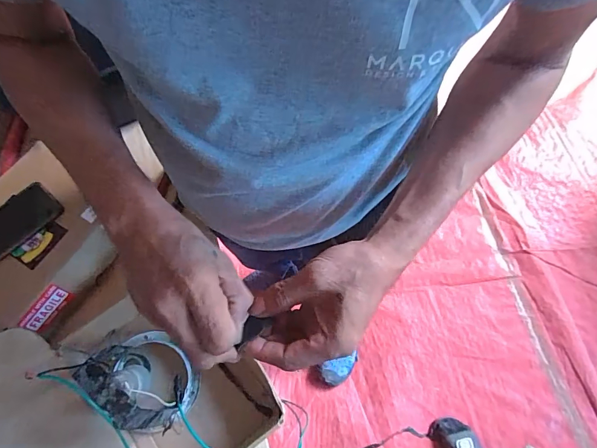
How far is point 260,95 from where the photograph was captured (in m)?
0.301

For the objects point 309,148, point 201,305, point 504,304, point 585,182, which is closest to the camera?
point 201,305

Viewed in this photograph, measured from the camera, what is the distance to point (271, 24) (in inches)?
9.62

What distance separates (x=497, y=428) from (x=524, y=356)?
0.844 feet

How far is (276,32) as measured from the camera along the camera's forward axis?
0.819 ft

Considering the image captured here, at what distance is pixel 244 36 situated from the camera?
25.3 centimetres

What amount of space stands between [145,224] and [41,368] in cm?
38.2

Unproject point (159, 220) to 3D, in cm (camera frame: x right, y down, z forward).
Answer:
(-11.3, -0.3, 30.3)

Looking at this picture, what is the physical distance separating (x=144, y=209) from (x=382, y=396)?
1209 mm

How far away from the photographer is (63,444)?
487 millimetres

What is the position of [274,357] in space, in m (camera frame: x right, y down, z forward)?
(-0.020, 0.111, 0.311)

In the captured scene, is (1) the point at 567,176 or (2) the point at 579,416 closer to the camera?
(2) the point at 579,416

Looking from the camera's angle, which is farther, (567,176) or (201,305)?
(567,176)

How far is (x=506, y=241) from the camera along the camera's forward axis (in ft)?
4.924

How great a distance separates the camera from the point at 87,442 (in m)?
0.495

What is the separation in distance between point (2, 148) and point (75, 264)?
14.17 inches

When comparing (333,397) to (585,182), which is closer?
(333,397)

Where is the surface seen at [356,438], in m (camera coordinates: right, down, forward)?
(0.185, 0.700, 1.238)

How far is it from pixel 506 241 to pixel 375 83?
1434 mm

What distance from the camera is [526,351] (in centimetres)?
135.1

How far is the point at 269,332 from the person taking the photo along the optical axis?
1.109 feet

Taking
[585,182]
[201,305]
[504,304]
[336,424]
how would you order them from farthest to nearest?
[585,182] > [504,304] > [336,424] > [201,305]

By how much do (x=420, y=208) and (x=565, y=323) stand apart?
1.378m
